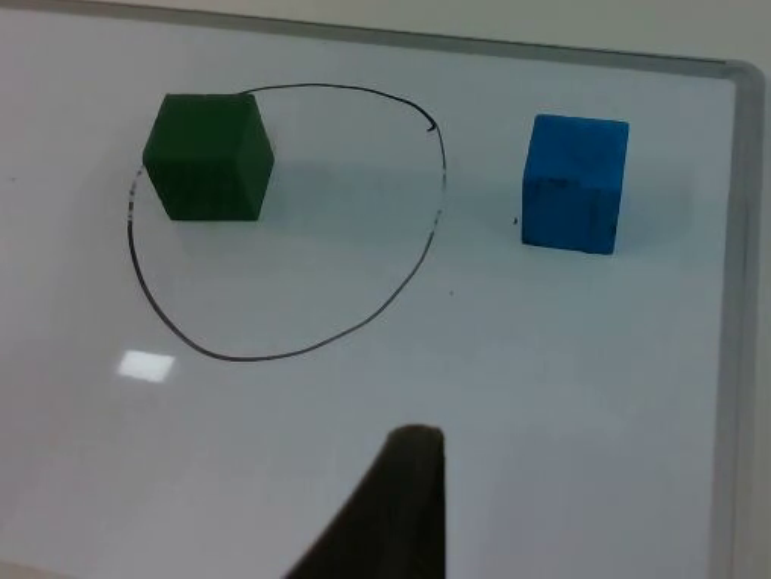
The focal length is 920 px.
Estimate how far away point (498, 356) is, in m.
0.440
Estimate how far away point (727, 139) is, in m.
0.531
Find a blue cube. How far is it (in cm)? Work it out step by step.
Location: (574, 183)
Endpoints: (564, 250), (580, 117)
Size in pixels = √((580 − 564)² + (250 − 117)²) = 134 px
True size ≈ 6.8 cm
Distance = focal length × true size ÷ size in pixels = 920 × 6.8 ÷ 134 = 46.7 cm
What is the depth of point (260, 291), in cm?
47.3
